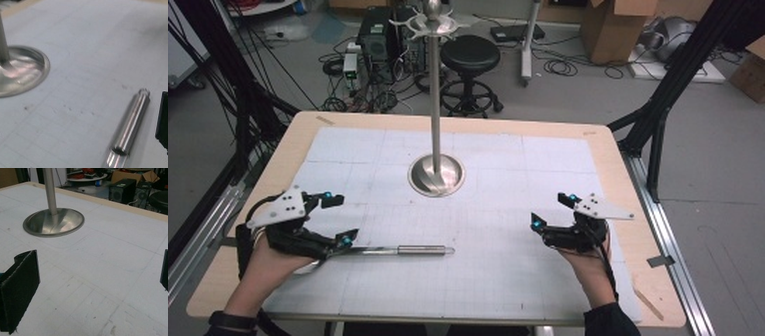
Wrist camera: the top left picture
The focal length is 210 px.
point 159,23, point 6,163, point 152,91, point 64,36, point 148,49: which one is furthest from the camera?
point 159,23

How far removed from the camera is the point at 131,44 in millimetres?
426

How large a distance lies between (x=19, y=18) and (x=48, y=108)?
322 millimetres

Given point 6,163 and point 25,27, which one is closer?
point 6,163

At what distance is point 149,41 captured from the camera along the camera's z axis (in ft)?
1.434

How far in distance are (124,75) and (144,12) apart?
0.274 metres

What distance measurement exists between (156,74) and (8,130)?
24.1cm

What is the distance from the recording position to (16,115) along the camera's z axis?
269mm

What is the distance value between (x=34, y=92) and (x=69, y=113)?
64 millimetres

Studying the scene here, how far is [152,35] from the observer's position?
0.457 meters

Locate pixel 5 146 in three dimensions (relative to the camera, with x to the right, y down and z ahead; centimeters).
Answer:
(-9.0, 7.2, 23.1)

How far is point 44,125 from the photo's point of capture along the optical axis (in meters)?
0.259

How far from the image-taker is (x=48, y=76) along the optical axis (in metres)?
0.335

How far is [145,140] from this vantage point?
251mm

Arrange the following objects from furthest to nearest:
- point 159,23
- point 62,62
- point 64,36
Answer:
point 159,23, point 64,36, point 62,62

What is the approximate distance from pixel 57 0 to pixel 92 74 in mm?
363

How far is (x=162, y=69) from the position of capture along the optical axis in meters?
0.365

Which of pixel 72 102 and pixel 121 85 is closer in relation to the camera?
pixel 72 102

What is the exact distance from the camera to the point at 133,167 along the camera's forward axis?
22.4cm

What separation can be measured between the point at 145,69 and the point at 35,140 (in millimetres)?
216

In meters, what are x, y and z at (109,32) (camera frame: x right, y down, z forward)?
(0.051, -0.106, 0.461)

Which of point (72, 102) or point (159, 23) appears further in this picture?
point (159, 23)

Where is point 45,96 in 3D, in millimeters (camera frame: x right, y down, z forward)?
(-55, 18, 300)
